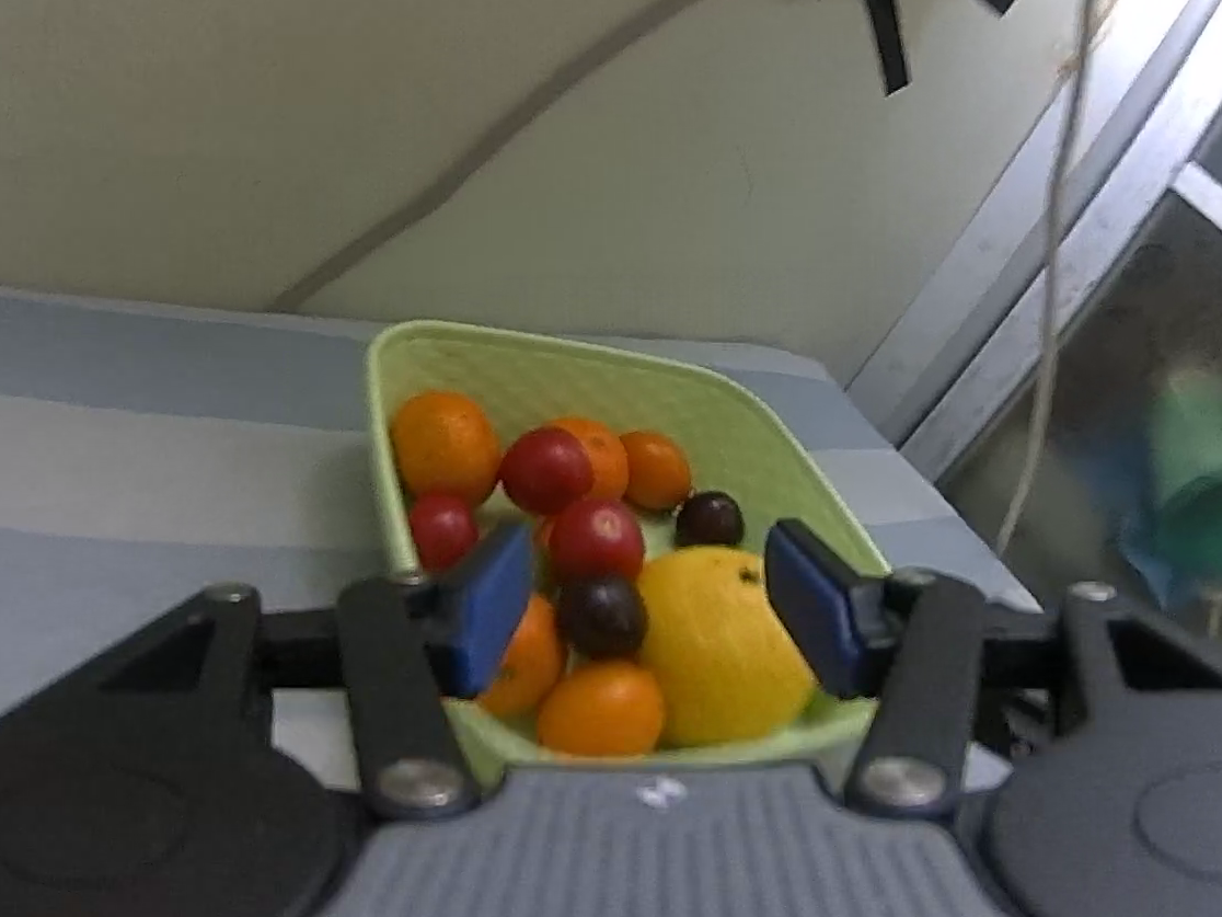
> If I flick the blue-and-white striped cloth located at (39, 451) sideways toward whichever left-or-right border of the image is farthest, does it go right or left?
right
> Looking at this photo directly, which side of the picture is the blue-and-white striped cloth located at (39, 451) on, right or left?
left
